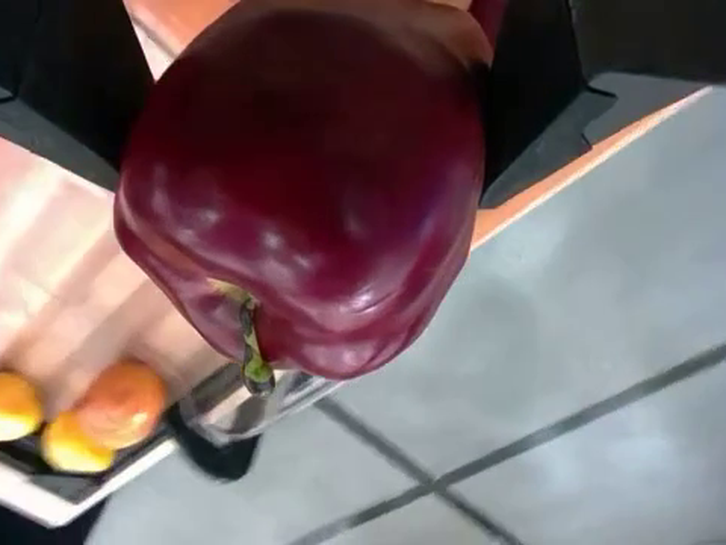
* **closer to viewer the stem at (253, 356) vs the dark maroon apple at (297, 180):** dark maroon apple
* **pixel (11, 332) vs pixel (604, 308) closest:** pixel (11, 332)
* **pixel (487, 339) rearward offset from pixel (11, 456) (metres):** 0.999
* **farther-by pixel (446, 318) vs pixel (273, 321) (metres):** 1.379
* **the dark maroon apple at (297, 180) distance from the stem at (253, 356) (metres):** 0.039
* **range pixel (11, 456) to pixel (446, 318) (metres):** 1.141
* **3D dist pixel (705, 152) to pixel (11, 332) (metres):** 1.372
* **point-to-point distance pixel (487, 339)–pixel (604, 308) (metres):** 0.348
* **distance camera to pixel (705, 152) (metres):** 1.141
